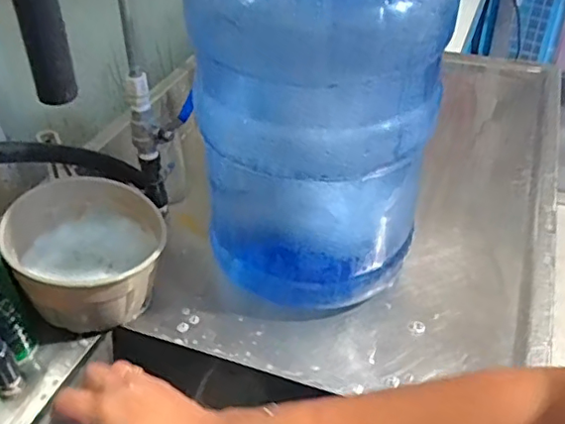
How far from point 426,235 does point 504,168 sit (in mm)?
221

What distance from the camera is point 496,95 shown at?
1.074 meters

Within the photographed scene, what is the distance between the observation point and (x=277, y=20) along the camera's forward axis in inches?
18.51

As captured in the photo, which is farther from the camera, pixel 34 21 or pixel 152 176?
pixel 152 176

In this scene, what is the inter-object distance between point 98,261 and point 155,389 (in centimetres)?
27.8

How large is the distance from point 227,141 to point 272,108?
65 mm

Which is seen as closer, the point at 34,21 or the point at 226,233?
the point at 34,21

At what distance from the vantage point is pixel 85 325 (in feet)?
2.071

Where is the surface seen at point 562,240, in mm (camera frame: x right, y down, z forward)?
(968, 98, 1984)

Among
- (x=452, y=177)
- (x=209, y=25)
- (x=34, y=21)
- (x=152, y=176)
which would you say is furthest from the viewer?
(x=452, y=177)

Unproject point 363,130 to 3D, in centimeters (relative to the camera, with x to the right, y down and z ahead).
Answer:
(7.2, -7.3, 51.9)

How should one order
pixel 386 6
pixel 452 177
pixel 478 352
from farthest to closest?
pixel 452 177 > pixel 478 352 > pixel 386 6

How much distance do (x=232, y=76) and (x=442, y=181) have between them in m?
0.463

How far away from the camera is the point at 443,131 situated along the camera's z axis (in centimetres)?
97.8

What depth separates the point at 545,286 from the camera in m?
0.698

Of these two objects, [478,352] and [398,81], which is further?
[478,352]

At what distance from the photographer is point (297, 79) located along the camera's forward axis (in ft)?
1.627

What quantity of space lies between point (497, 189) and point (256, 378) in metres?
0.481

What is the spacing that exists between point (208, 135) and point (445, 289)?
1.146 ft

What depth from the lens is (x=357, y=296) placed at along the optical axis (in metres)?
0.648

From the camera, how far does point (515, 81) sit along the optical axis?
3.658ft

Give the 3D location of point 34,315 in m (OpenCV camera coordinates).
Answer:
(-0.269, 0.112, 0.624)

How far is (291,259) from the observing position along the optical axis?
0.621m
